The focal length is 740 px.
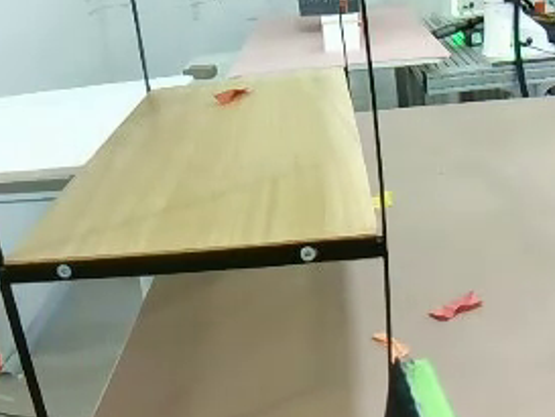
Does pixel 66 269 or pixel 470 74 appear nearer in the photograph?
pixel 66 269

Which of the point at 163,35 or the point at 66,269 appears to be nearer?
the point at 66,269

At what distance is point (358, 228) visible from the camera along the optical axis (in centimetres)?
36.3

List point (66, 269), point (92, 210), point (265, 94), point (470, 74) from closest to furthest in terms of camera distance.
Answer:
point (66, 269) → point (92, 210) → point (265, 94) → point (470, 74)

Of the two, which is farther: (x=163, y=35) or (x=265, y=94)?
(x=163, y=35)

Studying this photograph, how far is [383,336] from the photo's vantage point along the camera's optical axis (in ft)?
1.851

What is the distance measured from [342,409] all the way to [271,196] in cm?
16.6

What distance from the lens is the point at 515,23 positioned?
1900 millimetres

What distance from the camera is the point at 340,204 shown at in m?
0.393

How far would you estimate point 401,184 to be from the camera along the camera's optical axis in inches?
33.60

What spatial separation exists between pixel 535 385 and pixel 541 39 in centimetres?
167.3

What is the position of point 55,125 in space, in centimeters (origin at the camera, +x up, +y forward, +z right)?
(15.8, 134.4, -41.7)

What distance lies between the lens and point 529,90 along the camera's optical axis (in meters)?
1.966

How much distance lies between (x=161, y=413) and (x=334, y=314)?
17.6 centimetres

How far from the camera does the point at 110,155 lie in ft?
1.727

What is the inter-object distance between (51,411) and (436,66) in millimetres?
1431

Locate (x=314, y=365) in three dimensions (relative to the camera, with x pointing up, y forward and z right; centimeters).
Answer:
(-11.6, 54.4, 3.0)

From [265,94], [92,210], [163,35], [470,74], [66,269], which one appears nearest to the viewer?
[66,269]

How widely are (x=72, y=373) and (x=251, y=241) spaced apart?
6.232 ft

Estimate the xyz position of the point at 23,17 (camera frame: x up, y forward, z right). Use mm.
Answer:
(729, 2613, -950)

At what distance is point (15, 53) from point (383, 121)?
1874 millimetres

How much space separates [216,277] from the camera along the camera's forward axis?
0.686 meters

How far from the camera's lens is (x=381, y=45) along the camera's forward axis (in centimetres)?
202.8
